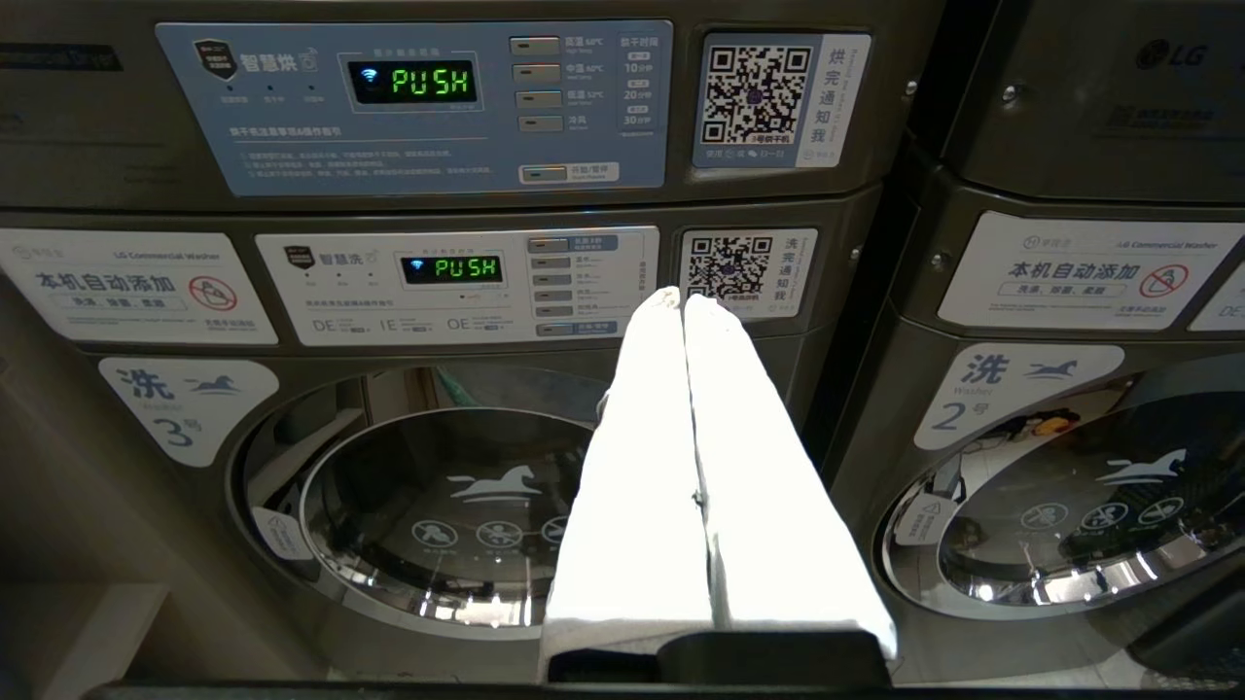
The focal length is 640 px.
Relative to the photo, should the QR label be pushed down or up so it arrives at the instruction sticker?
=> Down.
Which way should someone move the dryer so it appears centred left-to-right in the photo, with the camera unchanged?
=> Right.
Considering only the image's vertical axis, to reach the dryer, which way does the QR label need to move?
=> Down.
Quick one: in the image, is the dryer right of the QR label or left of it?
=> Left.
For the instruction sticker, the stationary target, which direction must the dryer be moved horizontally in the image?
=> Right.
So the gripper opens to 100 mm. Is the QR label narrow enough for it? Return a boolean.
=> True
